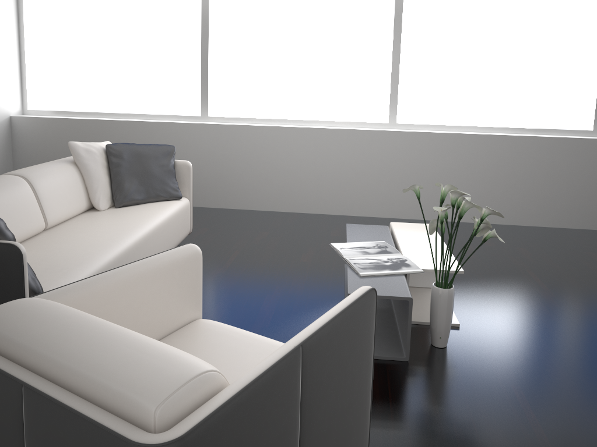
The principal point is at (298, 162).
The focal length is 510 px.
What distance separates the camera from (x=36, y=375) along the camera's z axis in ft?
3.43

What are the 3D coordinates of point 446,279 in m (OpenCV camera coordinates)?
(0.71, 0.57, 2.48)

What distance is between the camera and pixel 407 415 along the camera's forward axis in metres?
2.00

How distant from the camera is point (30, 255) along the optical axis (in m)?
2.59

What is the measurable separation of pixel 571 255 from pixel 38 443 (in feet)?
13.4

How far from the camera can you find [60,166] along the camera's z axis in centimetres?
339

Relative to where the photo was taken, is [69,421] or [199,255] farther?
[199,255]

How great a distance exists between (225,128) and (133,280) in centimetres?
360

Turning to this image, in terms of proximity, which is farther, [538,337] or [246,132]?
[246,132]

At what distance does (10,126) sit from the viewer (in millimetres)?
5443

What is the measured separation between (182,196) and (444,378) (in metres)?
2.35

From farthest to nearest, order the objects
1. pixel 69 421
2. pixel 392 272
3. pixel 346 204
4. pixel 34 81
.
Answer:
pixel 34 81, pixel 346 204, pixel 392 272, pixel 69 421

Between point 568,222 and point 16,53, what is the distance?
19.3ft

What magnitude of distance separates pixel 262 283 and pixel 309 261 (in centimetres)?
55

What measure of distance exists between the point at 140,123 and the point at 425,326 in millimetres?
3643

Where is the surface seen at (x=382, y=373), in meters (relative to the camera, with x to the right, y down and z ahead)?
(0.37, 0.95, 2.29)

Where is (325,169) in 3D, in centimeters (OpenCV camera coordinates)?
(27, 7, 511)

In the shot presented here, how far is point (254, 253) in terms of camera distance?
12.8ft

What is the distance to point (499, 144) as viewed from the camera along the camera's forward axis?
16.0 ft

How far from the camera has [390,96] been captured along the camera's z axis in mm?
5138

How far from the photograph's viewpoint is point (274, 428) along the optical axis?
112cm

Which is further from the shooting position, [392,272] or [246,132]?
[246,132]

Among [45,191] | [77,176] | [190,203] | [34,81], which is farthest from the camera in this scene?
[34,81]
